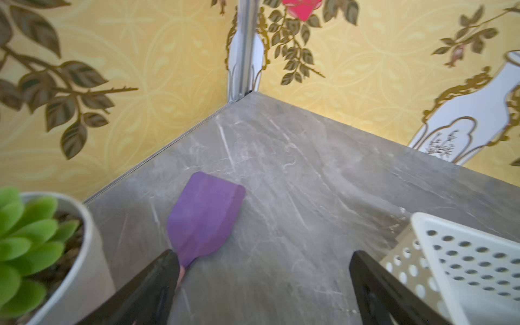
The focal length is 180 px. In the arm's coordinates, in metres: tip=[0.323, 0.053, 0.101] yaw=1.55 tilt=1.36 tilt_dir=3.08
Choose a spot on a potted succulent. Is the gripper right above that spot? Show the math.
Potted succulent: pixel (73, 280)
Spot straight below the gripper: (242, 316)
Gap right in the picture ≈ -0.091 m
Gap up in the picture ≈ -0.009 m (measured parallel to the ground, though from here the point appears above the landing spot)
Picture right, in the arm's axes = (cos(yaw), sin(yaw)) = (cos(1.55), sin(1.55)) = (0.021, 1.000)
Picture up, in the arm's axes = (-sin(yaw), cos(yaw)) = (-1.000, 0.021)
Move = gap right × picture right + gap up × picture up = -0.091 × (0.021, 1.000) + (-0.009) × (-1.000, 0.021) = (0.007, -0.091) m
Goal = tip + move = (0.323, 0.053) + (0.007, -0.091) = (0.330, -0.038) m
Length of the move = √(0.007² + (-0.091)²) = 0.091 m
Lined up (within 0.02 m)? 0.091 ≥ 0.02, so no
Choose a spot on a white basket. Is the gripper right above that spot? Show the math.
White basket: pixel (457, 265)
Spot straight below the gripper: (242, 316)
Gap right in the picture ≈ 0.219 m
Gap up in the picture ≈ 0.037 m
Picture right, in the arm's axes = (cos(yaw), sin(yaw)) = (cos(1.55), sin(1.55)) = (0.021, 1.000)
Picture up, in the arm's axes = (-sin(yaw), cos(yaw)) = (-1.000, 0.021)
Move = gap right × picture right + gap up × picture up = 0.219 × (0.021, 1.000) + 0.037 × (-1.000, 0.021) = (-0.032, 0.220) m
Goal = tip + move = (0.323, 0.053) + (-0.032, 0.220) = (0.291, 0.273) m
Length of the move = √((-0.032)² + 0.220²) = 0.222 m
Lined up (within 0.02 m)? 0.222 ≥ 0.02, so no
